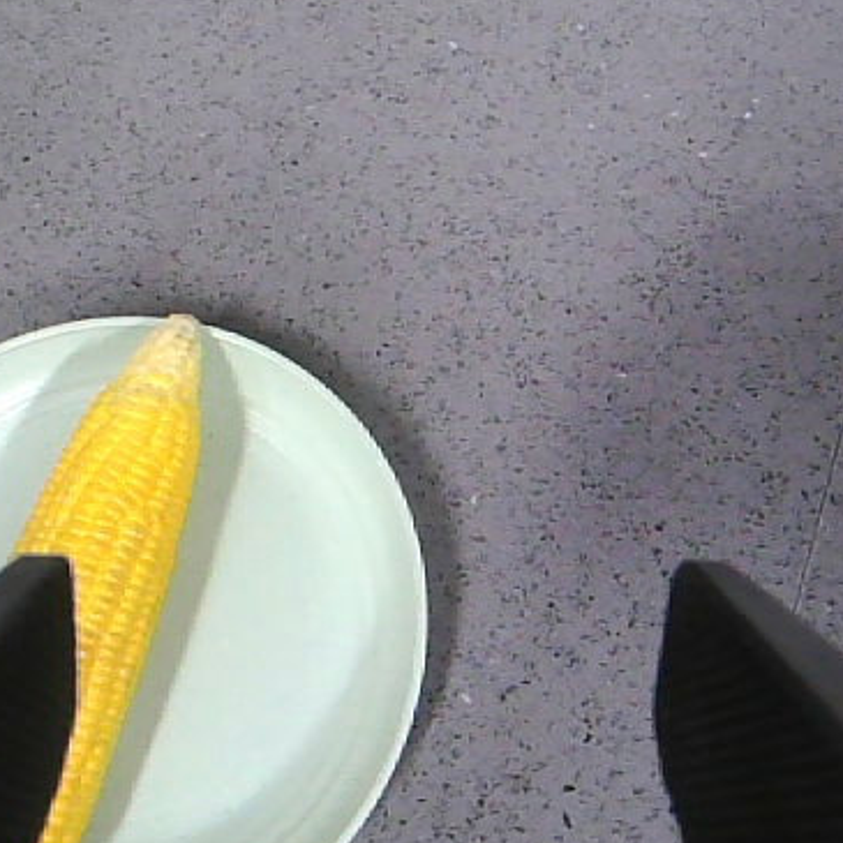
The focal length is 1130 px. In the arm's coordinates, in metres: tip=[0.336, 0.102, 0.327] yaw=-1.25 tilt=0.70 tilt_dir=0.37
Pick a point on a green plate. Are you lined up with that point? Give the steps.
Green plate: at (310, 603)
Going straight down, the gripper lands at: (390, 711)
Gap right in the picture ≈ -0.026 m
Gap up in the picture ≈ 0.033 m
Picture right, in the arm's axes = (cos(yaw), sin(yaw)) = (cos(-1.25), sin(-1.25)) = (0.315, -0.949)
Picture up, in the arm's axes = (-sin(yaw), cos(yaw)) = (0.949, 0.315)
Move = gap right × picture right + gap up × picture up = -0.026 × (0.315, -0.949) + 0.033 × (0.949, 0.315) = (0.023, 0.035) m
Target = tip + move = (0.336, 0.102) + (0.023, 0.035) = (0.359, 0.137) m
Length of the move = √(0.023² + 0.035²) = 0.042 m
Lined up (within 0.02 m)? 0.042 ≥ 0.02, so no
